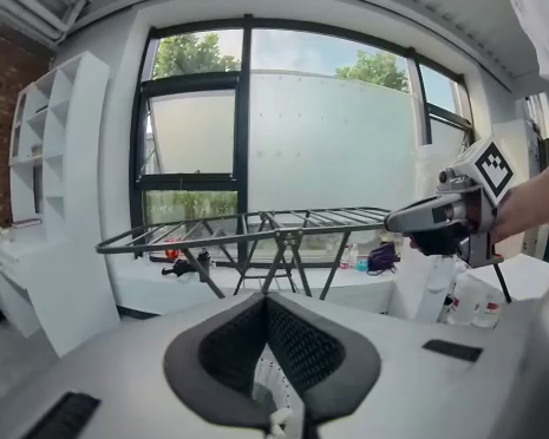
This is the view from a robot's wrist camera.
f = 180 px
Which of these is closer to the viewer: point (275,237) or point (363,57)? The closer one is point (275,237).
Which of these is closer to the viewer: point (219,90) or point (368,148)? The closer one is point (219,90).
Which of these is closer to the viewer: point (377,188) or point (115,94)? The closer one is point (115,94).
what's the real distance point (252,157) to point (115,94)
Measure in cm. About 114.9 cm apart.
From the viewpoint of this shot, is point (252,157) under 70 cm away? no
Say how far point (377,188) is from point (275,237). Measure in cm. roughly 129.5 cm
